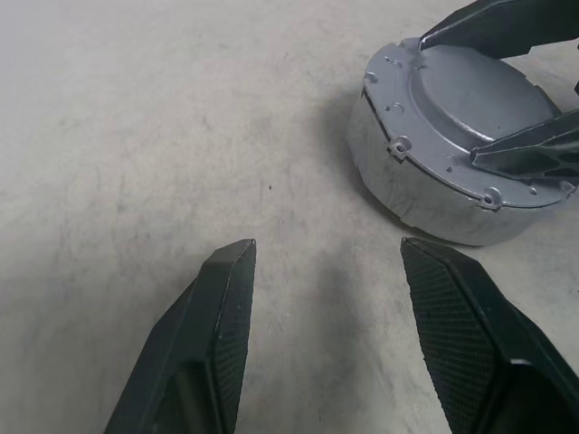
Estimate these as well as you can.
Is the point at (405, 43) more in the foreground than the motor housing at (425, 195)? no
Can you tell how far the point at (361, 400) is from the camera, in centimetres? 10.2 cm
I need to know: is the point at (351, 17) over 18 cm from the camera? yes
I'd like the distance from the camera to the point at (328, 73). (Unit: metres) 0.192 m
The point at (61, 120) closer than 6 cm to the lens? no
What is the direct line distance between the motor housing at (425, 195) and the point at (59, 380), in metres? 0.122 m
